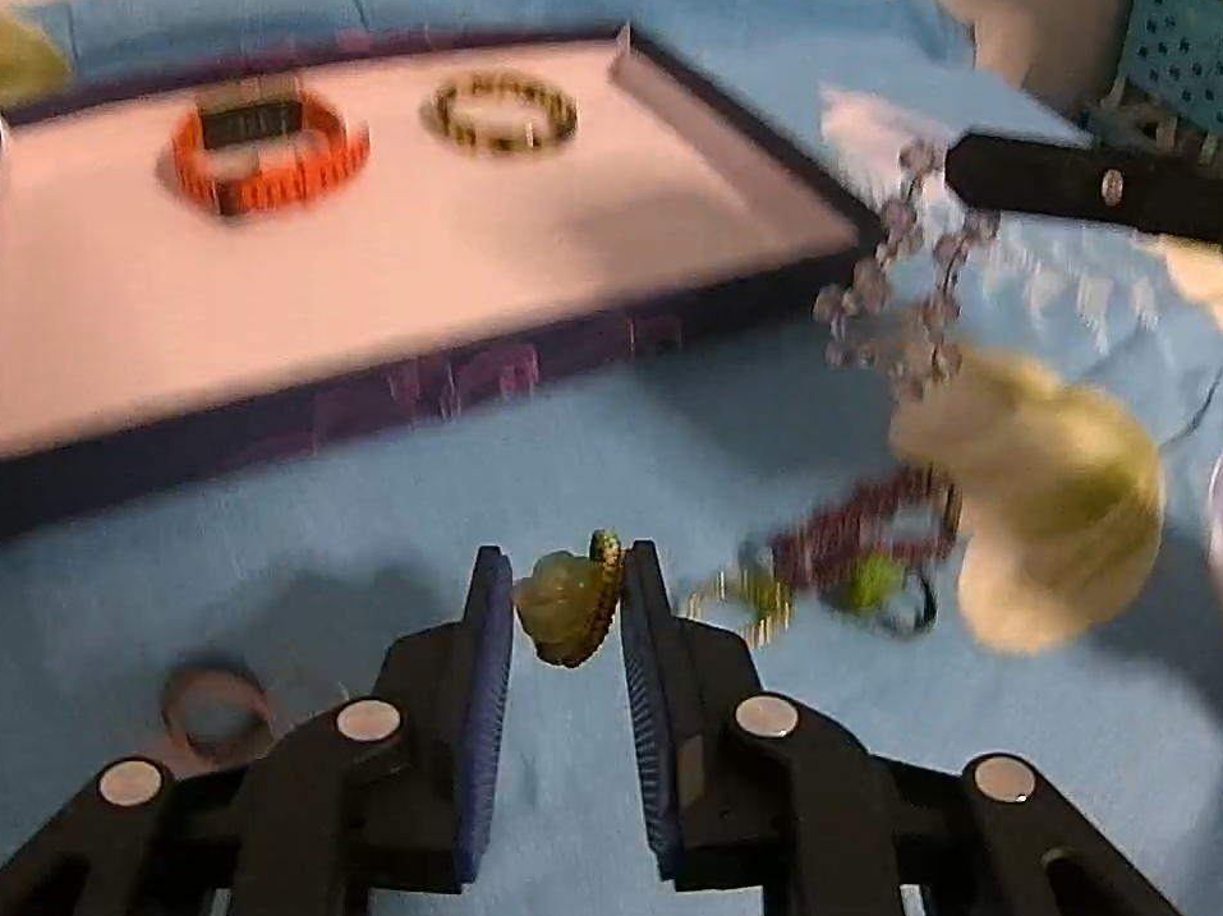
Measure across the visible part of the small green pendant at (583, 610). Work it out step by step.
Real size ~ 1.7 cm
Opposite edges: (556, 551), (600, 646)
Size in the image = sqrt((600 - 556)**2 + (646 - 551)**2) = 105 px
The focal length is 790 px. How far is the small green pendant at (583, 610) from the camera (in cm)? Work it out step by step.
Depth = focal length * real size / size in the image = 790 * 1.7 / 105 = 12.8 cm
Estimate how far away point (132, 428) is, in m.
0.152
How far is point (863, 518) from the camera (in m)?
0.201
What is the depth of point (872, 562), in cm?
18.3
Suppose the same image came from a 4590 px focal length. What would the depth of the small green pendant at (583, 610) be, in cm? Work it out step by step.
Depth = focal length * real size / size in the image = 4590 * 1.7 / 105 = 74.3 cm
